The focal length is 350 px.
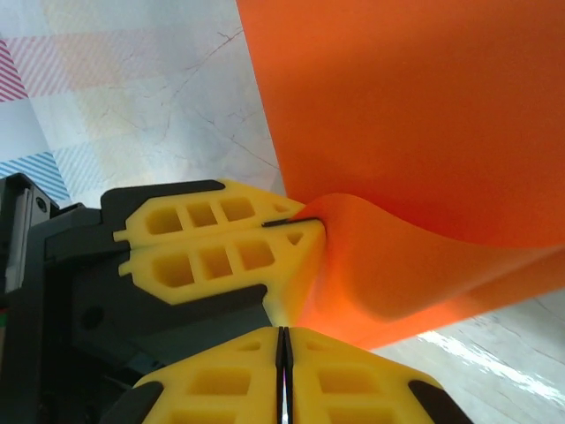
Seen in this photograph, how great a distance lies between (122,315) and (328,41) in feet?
0.29

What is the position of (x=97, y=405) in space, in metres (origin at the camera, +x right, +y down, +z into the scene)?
(-0.046, 0.049, 0.088)

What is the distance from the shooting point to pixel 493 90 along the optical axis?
7.0cm

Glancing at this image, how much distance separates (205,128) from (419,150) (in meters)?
0.11

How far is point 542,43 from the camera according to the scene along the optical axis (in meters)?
0.06

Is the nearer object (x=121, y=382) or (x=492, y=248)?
(x=492, y=248)

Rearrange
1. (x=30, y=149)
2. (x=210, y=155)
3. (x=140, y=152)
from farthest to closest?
(x=30, y=149), (x=140, y=152), (x=210, y=155)

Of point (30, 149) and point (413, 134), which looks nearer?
point (413, 134)

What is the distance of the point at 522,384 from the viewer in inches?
3.61

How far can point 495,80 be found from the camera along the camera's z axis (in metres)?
0.07

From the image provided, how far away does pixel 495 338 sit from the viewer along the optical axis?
0.09 m

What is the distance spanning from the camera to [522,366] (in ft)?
0.29

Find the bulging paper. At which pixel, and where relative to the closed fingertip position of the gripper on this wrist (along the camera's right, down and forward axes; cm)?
(415,115), offset (3.2, -5.9, -0.8)

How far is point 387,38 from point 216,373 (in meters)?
0.09

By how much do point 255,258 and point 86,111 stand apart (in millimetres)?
276

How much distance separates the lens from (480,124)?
0.07 m

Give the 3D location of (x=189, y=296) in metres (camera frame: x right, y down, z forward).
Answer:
(-0.023, 0.021, 0.090)

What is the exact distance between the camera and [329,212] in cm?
11.1
